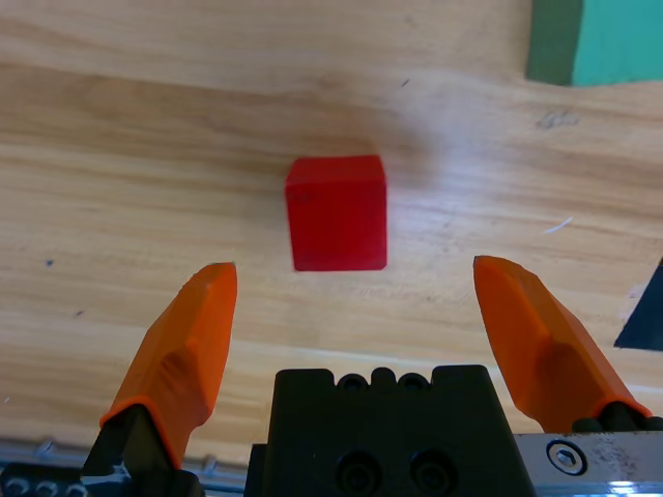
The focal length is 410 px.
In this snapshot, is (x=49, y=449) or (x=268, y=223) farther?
(x=49, y=449)

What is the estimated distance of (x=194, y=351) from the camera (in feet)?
0.317

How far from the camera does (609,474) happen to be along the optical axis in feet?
0.217

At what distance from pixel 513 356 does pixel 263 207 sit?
0.445 ft

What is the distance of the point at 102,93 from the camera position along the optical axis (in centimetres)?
18.3

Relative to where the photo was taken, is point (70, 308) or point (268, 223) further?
point (70, 308)

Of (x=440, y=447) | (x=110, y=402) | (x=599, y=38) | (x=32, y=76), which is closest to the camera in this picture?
(x=440, y=447)

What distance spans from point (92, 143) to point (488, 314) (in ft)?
0.624

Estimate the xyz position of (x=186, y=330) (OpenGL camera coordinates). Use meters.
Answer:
(-0.035, -0.019, -0.098)

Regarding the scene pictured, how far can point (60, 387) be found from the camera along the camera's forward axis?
266 mm

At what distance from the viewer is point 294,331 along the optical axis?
0.782ft

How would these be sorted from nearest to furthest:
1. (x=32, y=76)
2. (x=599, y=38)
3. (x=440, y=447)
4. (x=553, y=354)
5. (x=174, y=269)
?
1. (x=440, y=447)
2. (x=553, y=354)
3. (x=599, y=38)
4. (x=32, y=76)
5. (x=174, y=269)

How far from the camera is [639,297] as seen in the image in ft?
0.722

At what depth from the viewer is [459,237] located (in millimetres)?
208

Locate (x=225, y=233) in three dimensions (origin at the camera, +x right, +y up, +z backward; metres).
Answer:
(-0.055, 0.009, -0.212)

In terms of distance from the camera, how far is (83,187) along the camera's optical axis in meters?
0.204

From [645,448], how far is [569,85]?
4.71 inches

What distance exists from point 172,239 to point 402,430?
0.585 feet

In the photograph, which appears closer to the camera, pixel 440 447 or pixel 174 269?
pixel 440 447

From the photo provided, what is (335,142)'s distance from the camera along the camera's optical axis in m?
0.189

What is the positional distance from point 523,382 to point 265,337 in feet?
0.534

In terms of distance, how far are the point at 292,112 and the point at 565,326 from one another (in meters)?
0.140

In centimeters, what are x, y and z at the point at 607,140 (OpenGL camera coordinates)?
(12.7, 5.1, -18.4)
